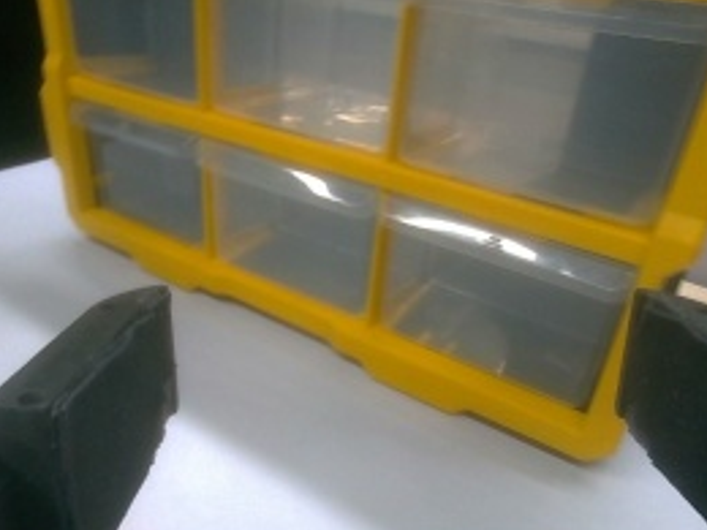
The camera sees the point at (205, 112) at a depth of 338 mm.
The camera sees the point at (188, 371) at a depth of 321 mm.
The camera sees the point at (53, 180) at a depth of 528 mm.
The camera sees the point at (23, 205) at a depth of 484 mm.
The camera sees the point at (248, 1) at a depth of 302 mm.
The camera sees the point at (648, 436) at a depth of 93 mm.
